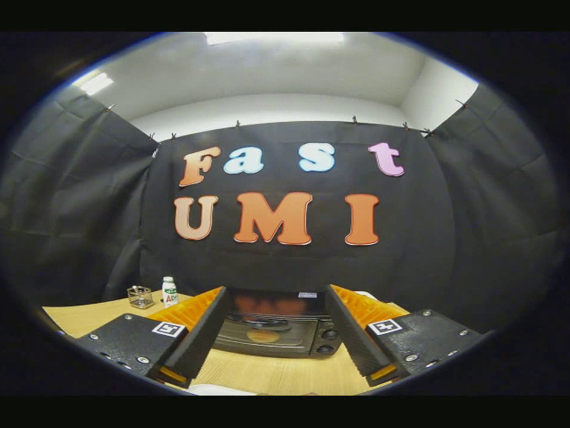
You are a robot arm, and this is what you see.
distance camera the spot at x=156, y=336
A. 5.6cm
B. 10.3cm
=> A. 5.6cm
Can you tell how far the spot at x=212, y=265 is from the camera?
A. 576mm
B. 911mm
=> B. 911mm
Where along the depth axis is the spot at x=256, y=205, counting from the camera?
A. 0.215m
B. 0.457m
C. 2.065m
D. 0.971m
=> D. 0.971m
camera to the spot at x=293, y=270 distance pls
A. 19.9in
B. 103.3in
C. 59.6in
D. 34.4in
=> D. 34.4in
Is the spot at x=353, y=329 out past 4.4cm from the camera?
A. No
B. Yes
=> B. Yes
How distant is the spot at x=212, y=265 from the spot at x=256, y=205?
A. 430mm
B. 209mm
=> A. 430mm
